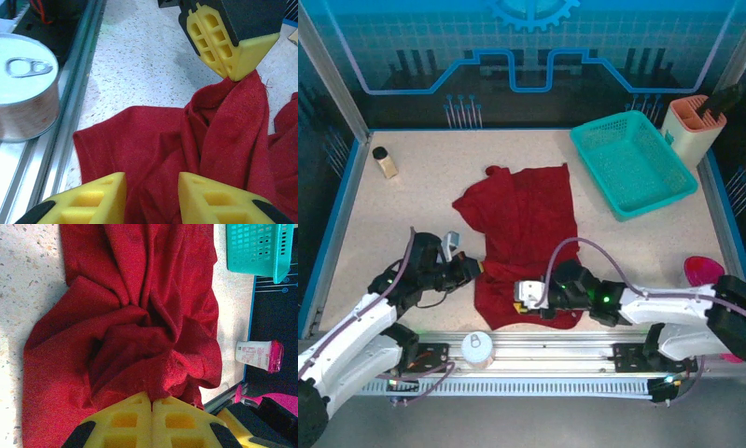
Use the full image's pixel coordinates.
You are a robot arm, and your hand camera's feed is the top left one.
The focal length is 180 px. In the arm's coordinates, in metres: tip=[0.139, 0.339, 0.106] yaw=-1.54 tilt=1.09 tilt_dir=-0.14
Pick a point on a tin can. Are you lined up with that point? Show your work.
Tin can: pixel (23, 88)
Spot straight below the gripper: (121, 207)
Error right in the image ~ -0.090 m
Error up in the image ~ 0.068 m
Image right, in the arm's axes = (cos(yaw), sin(yaw)) = (cos(-1.54), sin(-1.54)) = (0.031, -1.000)
Image up, in the arm's axes = (-sin(yaw), cos(yaw)) = (1.000, 0.031)
Move = error right * image right + error up * image up = -0.090 * (0.031, -1.000) + 0.068 * (1.000, 0.031) = (0.065, 0.092) m
New position = tip + move = (0.139, 0.339) + (0.065, 0.092) = (0.204, 0.431) m
Distance to move = sqrt(0.065**2 + 0.092**2) = 0.113 m
Lined up (within 0.02 m)? 0.113 >= 0.02, so no
